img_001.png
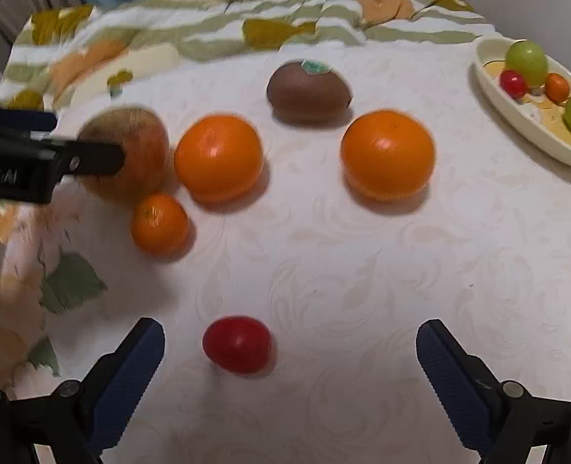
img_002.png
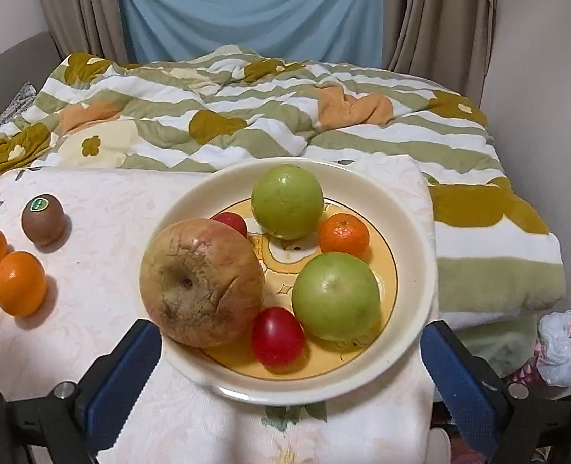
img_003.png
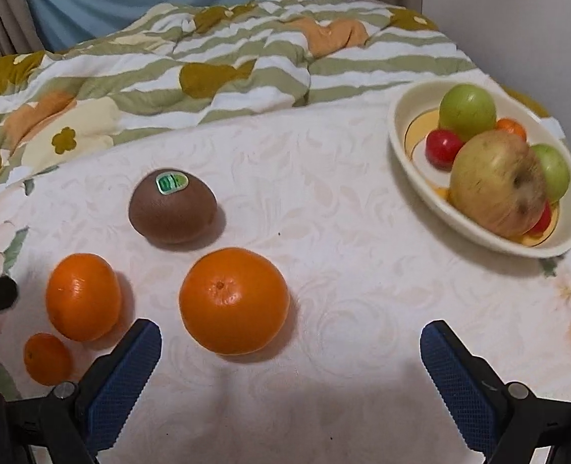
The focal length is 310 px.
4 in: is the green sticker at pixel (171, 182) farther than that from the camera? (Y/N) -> Y
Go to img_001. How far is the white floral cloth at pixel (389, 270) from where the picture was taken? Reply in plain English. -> Its depth is about 7 in.
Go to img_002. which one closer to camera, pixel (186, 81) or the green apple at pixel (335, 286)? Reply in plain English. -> The green apple at pixel (335, 286) is the nearer one.
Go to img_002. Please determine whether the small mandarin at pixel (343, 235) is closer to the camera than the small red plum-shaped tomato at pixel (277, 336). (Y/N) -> N
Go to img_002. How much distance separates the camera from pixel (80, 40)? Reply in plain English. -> That's 43 in.
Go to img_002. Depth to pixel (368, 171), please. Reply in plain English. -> 12 in from the camera.
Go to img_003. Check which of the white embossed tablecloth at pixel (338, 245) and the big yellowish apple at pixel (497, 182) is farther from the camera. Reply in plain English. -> The white embossed tablecloth, it's more distant.
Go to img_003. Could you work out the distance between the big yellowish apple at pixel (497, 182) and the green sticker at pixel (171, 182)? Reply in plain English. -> Approximately 8 in.
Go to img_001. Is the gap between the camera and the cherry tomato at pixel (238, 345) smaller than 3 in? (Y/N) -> N
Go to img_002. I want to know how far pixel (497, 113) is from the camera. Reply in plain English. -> 34 in or so.
